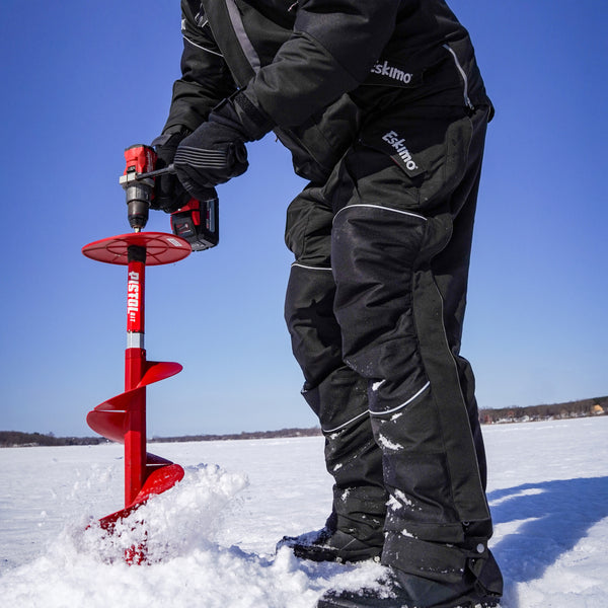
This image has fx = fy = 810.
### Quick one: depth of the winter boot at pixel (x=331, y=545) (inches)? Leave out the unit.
69.1

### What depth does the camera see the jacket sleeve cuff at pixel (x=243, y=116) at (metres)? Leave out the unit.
1.544

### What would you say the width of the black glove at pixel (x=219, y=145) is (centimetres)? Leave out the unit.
12.4

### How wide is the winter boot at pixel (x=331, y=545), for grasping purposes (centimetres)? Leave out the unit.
9.8

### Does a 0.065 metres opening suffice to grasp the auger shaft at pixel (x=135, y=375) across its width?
Yep

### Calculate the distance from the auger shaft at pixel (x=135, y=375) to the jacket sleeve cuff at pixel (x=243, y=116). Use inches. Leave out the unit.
22.0

